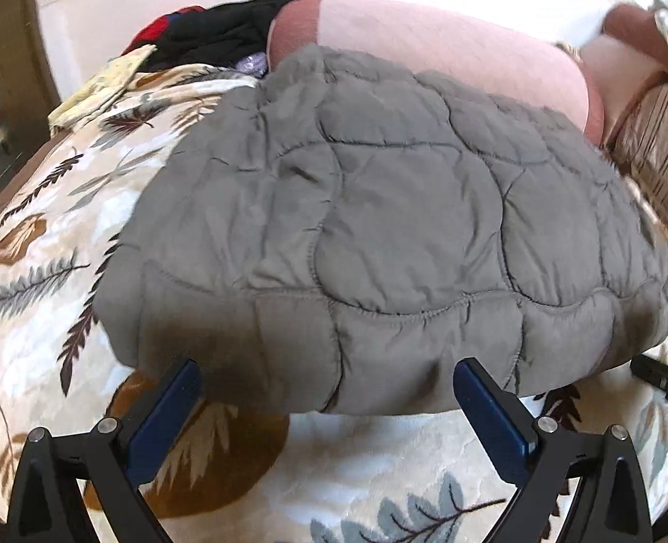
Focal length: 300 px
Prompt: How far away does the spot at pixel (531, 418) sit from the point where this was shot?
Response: 6.6 centimeters

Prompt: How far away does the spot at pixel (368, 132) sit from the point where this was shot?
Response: 16.3 centimeters

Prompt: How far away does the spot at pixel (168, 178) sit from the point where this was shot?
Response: 16.8 centimeters

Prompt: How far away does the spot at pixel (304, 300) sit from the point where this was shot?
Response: 12.7 centimeters

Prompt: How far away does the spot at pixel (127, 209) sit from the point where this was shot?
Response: 22.8 centimeters

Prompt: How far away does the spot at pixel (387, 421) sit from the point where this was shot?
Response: 16.2 centimeters

